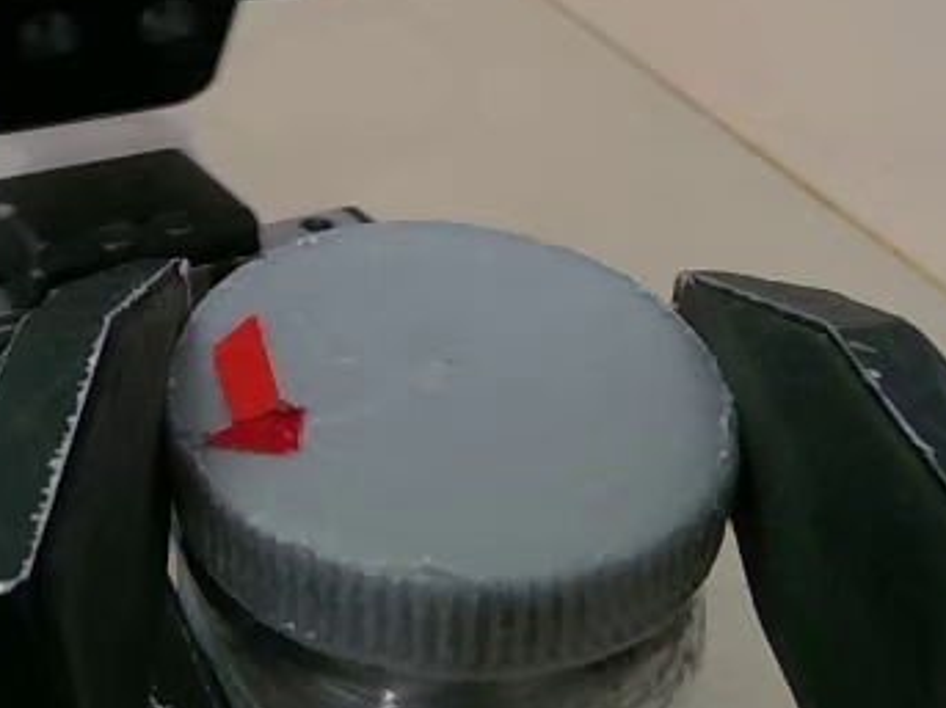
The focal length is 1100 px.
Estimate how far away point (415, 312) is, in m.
0.10
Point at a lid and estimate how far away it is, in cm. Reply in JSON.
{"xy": [489, 497], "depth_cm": 7.9}
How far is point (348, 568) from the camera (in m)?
0.07
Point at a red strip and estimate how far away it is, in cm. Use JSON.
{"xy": [263, 422], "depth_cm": 8.4}
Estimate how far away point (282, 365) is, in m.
0.09
